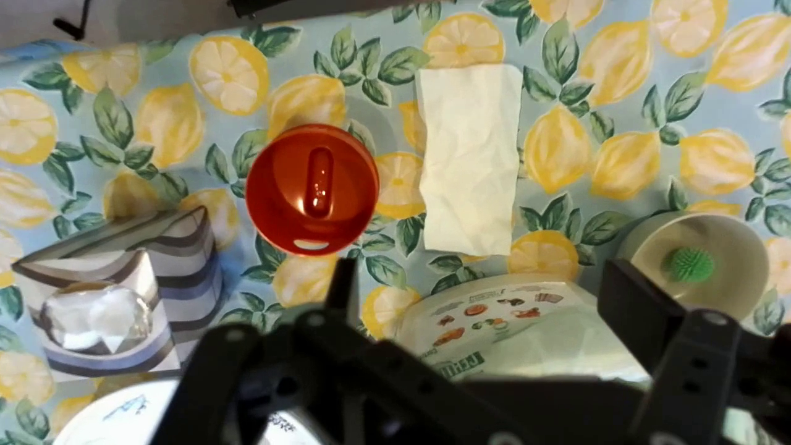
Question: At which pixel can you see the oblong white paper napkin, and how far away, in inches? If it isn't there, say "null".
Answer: (471, 161), 17.6 inches

